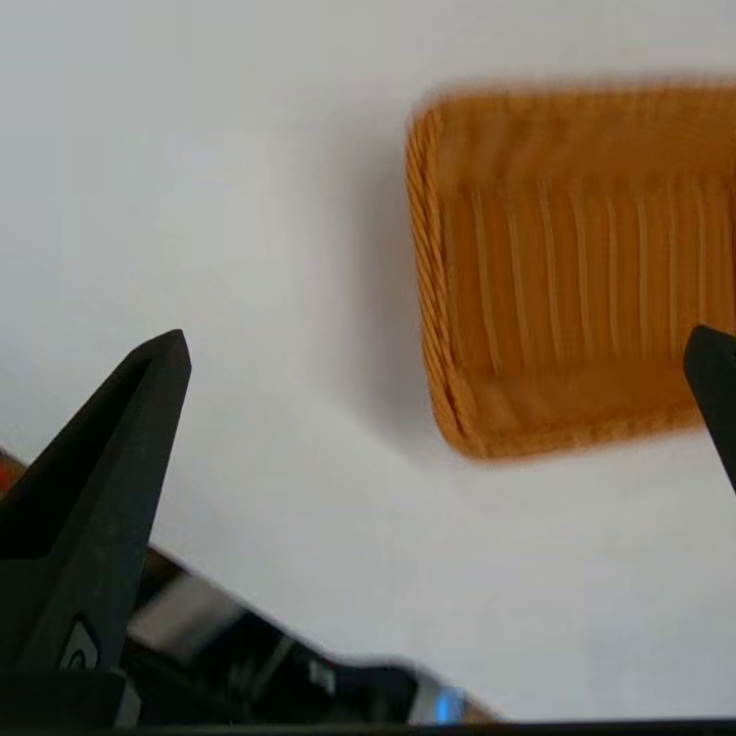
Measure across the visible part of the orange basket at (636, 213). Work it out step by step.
Real span ≈ 19.0 cm
Opposite edges: (631, 87), (661, 430)
Span in the image = √((661 - 631)² + (430 - 87)²) = 344 px
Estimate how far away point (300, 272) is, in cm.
40.3
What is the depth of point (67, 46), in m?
0.365
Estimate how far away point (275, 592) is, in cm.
40.6
